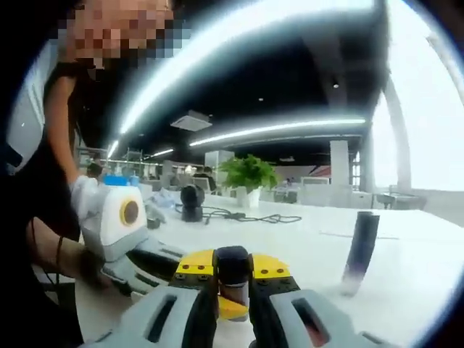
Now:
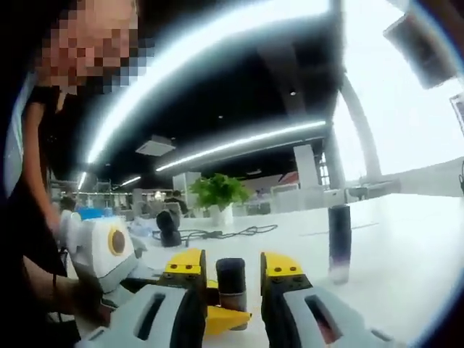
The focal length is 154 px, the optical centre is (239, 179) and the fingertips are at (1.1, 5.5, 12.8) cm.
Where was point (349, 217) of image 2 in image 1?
[375, 229]
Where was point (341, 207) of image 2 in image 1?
[370, 216]
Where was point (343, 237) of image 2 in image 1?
[364, 249]
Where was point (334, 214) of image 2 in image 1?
[362, 221]
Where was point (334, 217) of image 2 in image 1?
[362, 223]
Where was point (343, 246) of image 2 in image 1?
[361, 260]
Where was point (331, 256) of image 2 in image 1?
[348, 263]
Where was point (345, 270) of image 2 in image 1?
[357, 283]
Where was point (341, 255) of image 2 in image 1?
[358, 266]
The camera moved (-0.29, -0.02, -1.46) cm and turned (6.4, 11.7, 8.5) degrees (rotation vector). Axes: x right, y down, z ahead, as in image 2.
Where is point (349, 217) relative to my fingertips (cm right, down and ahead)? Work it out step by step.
Same point in image 1: (375, 229)
Lens distortion: too large to triangulate
Depth by eye ~ 16.6 cm
Right of the camera ~ 15.0 cm
Down from the camera ~ 5.3 cm
Offset = (right, down, depth) - fingertips = (15.0, 5.3, 16.6) - (1.1, 5.5, 12.8) = (13.9, -0.2, 3.8) cm
Would closing now pinch that exact spot? no
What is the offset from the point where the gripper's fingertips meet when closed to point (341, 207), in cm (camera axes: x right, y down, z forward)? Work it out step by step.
Same point in image 1: (370, 216)
Lens distortion: too large to triangulate
Depth by eye ~ 17.5 cm
Right of the camera ~ 14.1 cm
Down from the camera ~ 3.9 cm
Offset = (right, down, depth) - fingertips = (14.1, 3.9, 17.5) - (1.1, 5.5, 12.8) = (13.0, -1.6, 4.7) cm
Would closing now pinch that exact spot? no
